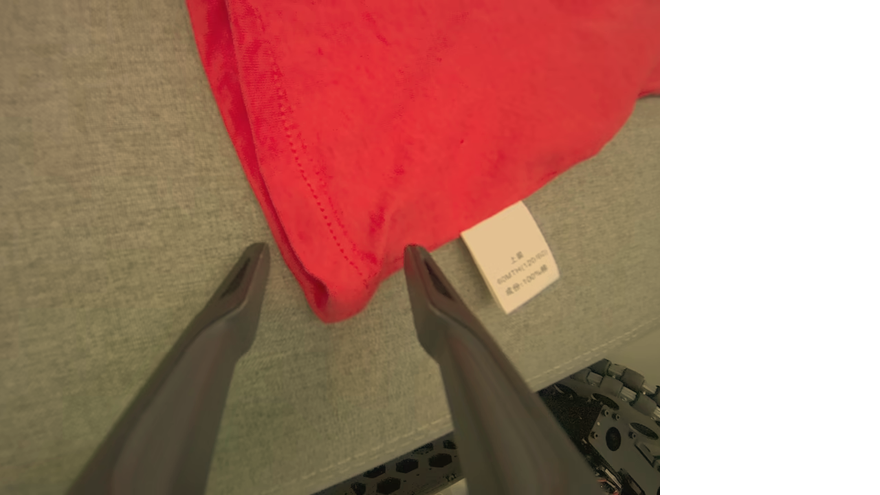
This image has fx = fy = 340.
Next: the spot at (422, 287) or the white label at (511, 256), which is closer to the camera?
The spot at (422, 287) is nearer.
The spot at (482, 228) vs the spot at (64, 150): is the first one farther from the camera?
Yep
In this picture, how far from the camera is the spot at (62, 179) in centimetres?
I'd say 8.5 cm.
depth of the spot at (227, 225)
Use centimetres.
Around 9.7 cm.
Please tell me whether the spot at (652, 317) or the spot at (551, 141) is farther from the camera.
the spot at (652, 317)
